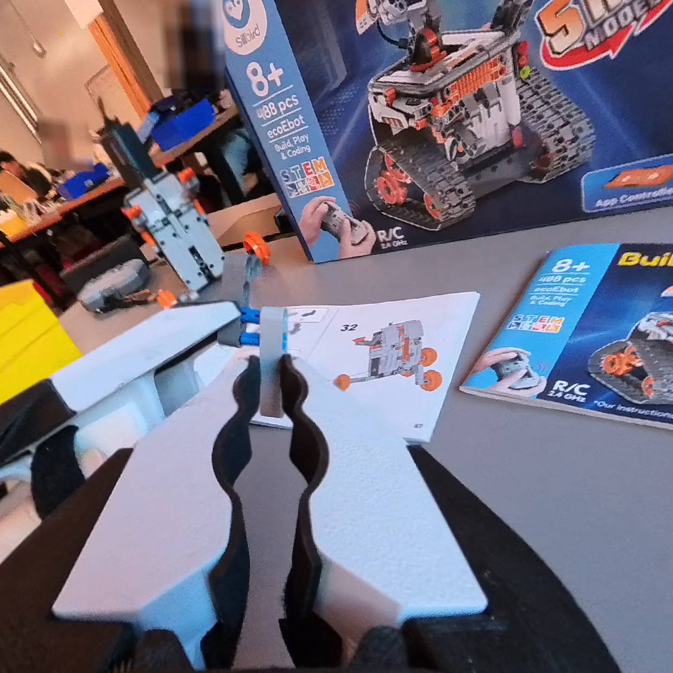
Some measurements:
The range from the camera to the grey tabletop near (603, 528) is one hundred sixty-one millimetres.
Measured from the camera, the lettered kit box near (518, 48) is two hundred eighty-one millimetres away.
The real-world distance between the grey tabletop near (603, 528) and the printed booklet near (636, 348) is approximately ninety-three millimetres.
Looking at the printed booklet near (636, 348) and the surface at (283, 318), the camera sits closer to the surface at (283, 318).
